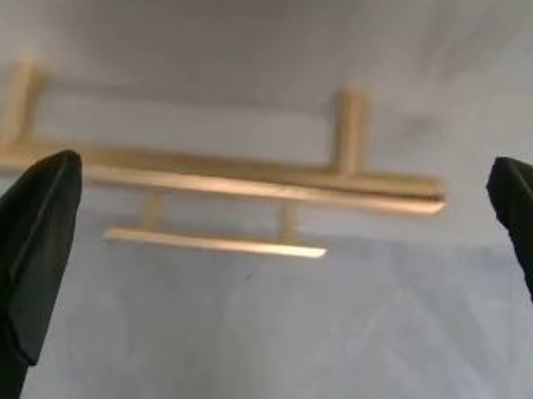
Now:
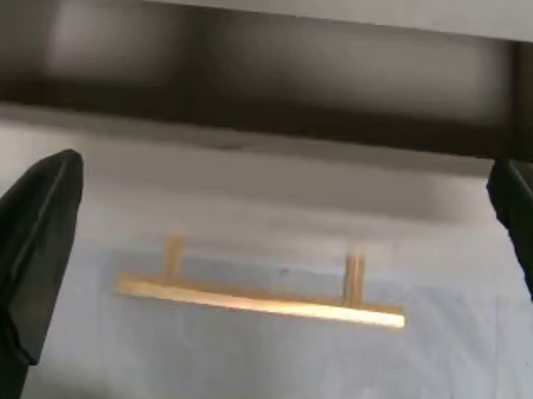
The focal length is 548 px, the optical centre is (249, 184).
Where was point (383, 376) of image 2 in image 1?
out of view
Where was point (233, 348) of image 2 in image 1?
[187, 372]
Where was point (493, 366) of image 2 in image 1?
[505, 387]
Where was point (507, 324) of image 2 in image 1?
[520, 336]
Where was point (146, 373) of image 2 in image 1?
out of view
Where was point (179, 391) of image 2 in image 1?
out of view
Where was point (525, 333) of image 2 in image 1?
out of view
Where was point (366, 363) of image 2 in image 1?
[352, 387]
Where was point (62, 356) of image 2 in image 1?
out of view
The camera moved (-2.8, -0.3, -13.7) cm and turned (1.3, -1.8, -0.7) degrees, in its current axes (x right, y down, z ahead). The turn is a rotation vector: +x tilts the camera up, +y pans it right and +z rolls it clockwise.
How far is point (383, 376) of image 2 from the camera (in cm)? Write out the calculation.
Match in image 1: out of view, so can't triangulate
Depth ~ 69.2 cm
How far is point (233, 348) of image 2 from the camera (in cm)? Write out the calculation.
Match in image 1: (187, 372)
Lens distortion: small
With the camera's turn undone = (187, 372) rotated by (-1.3, 1.8, 0.7) degrees = (202, 385)
Disparity in y = 385 - 348 = 37 px
Pixels from centre = 385 - 184 = 201 px
Depth = (focal length * move down - pixels from centre * move ahead) / disparity = (548 * (-0.3) - 201 * (-13.7)) / 37 = (-164.4 - (-2753.7)) / 37 = 2589.3 / 37 = 70.0 cm
